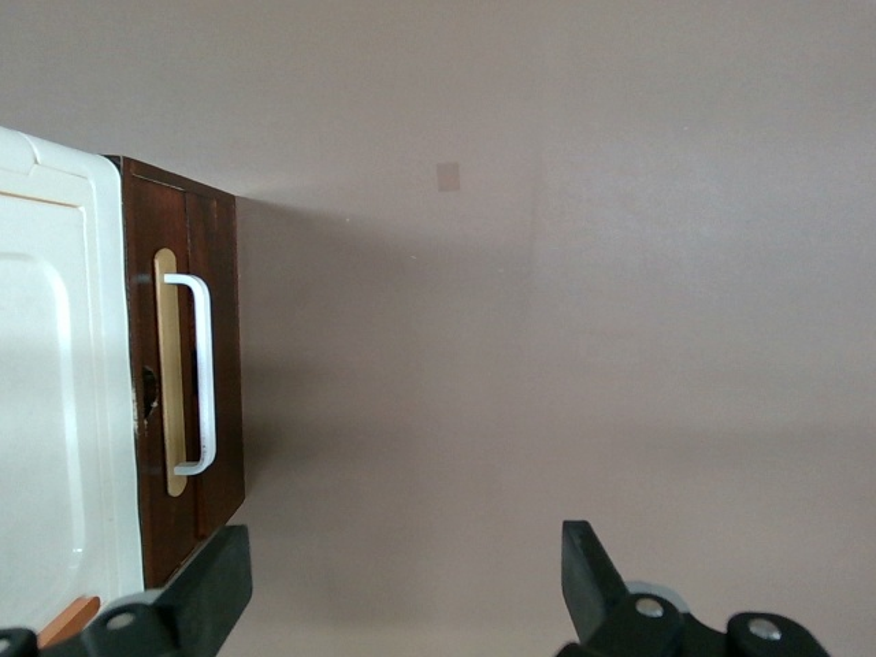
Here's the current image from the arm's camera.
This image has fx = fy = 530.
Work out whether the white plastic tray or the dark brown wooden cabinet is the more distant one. dark brown wooden cabinet
